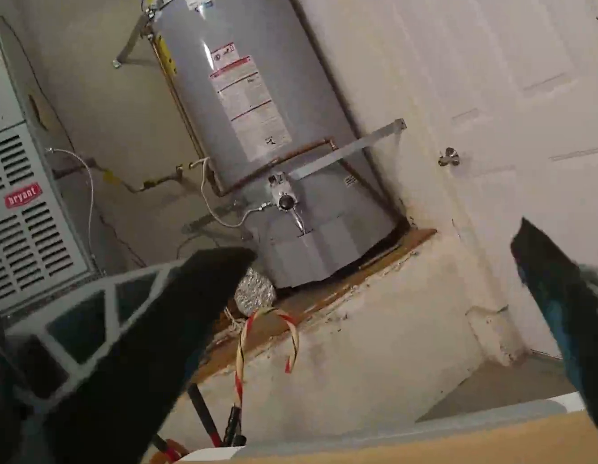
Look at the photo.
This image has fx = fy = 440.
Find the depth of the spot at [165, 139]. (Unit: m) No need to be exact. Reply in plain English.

I'd say 2.2 m.

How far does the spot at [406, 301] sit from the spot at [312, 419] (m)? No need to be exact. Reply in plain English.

Straight line: 0.5 m.

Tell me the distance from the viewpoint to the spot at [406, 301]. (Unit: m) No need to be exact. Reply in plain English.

Roughly 1.7 m from the viewpoint.

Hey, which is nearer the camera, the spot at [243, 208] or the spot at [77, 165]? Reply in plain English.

It looks like the spot at [77, 165] is nearer.

